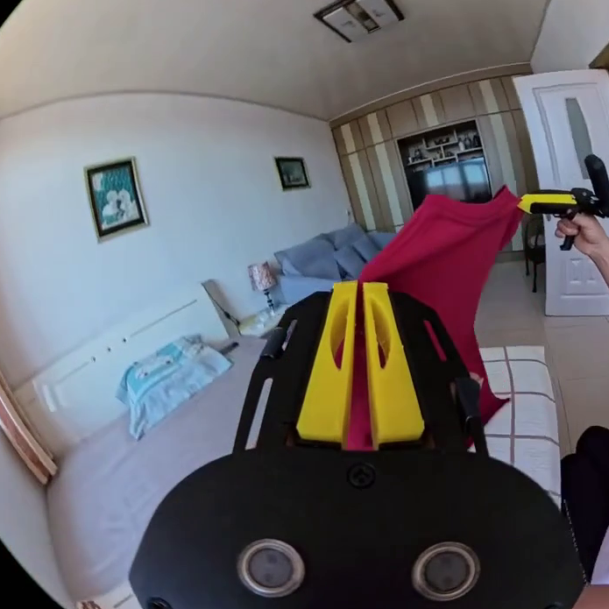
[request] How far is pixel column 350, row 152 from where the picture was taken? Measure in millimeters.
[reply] about 3590 mm
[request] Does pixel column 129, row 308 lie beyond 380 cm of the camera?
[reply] no
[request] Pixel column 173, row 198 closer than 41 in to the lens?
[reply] no
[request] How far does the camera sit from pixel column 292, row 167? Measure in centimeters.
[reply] about 298.7 cm
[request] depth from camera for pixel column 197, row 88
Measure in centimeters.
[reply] about 181.0 cm
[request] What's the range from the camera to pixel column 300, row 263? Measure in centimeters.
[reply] about 268.3 cm
